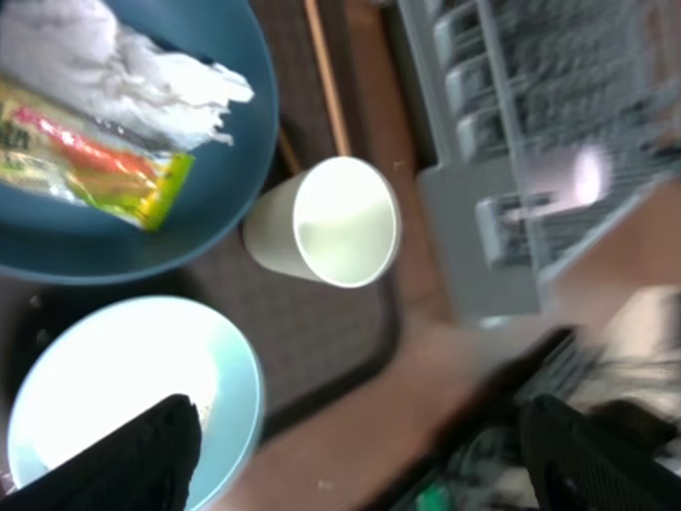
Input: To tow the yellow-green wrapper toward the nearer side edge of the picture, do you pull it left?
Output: Yes
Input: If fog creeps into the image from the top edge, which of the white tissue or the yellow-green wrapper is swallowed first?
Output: The white tissue
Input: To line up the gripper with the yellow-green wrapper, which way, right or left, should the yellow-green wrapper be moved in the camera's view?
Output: Right
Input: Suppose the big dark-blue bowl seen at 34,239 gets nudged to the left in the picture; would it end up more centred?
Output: No
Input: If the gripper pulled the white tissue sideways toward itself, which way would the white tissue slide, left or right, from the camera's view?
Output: Right
